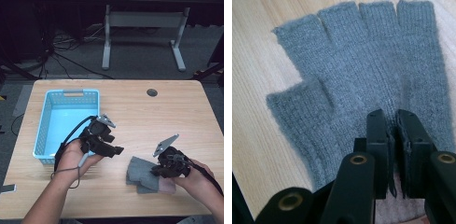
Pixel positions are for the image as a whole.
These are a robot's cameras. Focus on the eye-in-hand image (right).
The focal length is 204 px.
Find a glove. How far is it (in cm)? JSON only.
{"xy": [362, 60], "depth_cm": 9.7}
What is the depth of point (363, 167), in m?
0.06
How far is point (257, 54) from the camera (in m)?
0.17
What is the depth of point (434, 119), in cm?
10.2
